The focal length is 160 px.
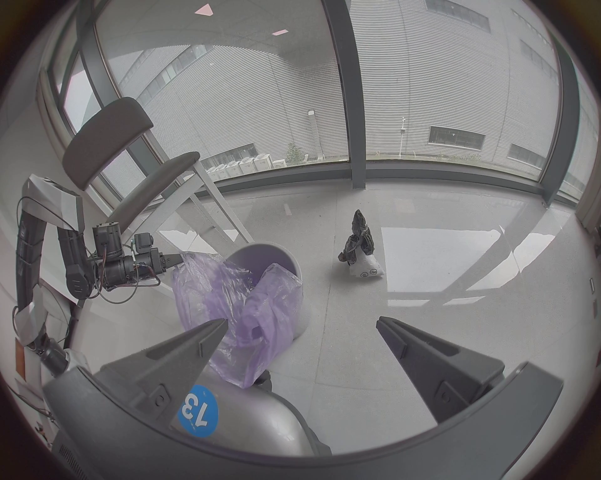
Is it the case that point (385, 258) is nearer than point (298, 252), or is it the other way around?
point (385, 258)

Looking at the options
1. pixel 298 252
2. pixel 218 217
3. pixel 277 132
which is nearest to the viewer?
pixel 298 252

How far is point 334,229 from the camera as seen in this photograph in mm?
614

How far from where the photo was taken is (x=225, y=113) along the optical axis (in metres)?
0.670

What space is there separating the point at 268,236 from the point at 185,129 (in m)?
0.873

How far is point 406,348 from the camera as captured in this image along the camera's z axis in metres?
0.063

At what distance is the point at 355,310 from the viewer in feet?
1.430

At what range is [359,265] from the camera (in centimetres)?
46.1

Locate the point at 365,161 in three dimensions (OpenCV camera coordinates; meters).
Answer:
(0.274, -0.324, 0.603)

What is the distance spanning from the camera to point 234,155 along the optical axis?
2.863ft

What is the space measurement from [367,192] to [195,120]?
3.340 feet

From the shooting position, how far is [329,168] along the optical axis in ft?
2.556

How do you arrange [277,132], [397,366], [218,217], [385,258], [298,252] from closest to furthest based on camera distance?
[397,366], [385,258], [298,252], [277,132], [218,217]

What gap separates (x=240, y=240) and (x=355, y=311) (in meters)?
0.553

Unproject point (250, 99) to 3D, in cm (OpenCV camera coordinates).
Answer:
(-23.0, -66.6, 60.4)

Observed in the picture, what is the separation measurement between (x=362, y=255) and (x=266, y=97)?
78.3 centimetres

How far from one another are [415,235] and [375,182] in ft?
1.087

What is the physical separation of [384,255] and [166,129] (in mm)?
1411

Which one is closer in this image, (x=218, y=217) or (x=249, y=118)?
(x=249, y=118)

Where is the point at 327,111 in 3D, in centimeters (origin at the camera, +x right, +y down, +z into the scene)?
(12.7, -56.9, 60.0)

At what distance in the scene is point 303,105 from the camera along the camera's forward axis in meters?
0.600

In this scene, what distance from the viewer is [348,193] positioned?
712 mm
